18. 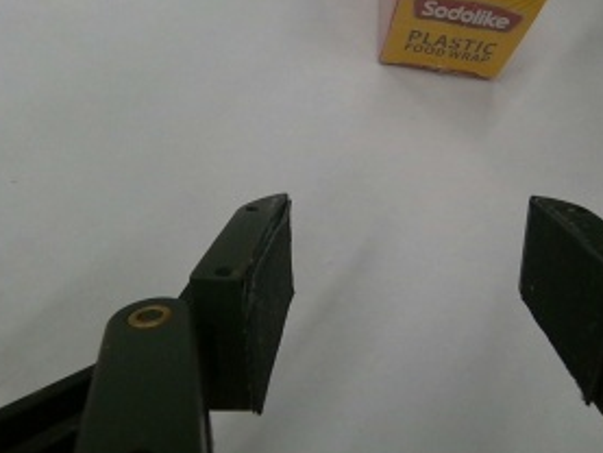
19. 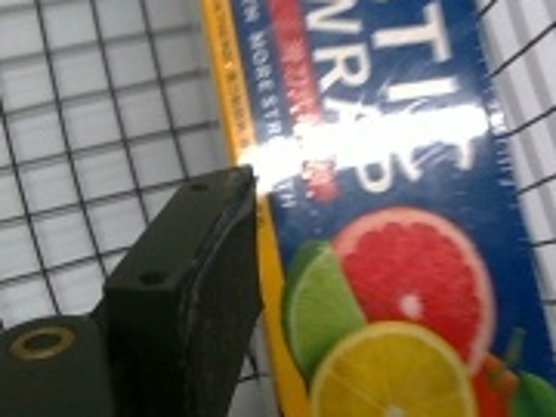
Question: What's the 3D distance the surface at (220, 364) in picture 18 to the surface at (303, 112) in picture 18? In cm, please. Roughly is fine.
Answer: My estimate is 13 cm.

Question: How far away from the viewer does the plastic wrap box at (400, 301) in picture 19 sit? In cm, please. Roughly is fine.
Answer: I'd estimate 11 cm.

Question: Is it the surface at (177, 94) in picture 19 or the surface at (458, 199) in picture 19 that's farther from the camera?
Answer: I'd go with the surface at (177, 94) in picture 19.

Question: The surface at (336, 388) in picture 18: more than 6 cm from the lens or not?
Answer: yes

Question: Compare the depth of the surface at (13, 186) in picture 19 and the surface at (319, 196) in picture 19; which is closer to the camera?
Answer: The surface at (319, 196) in picture 19, I think.

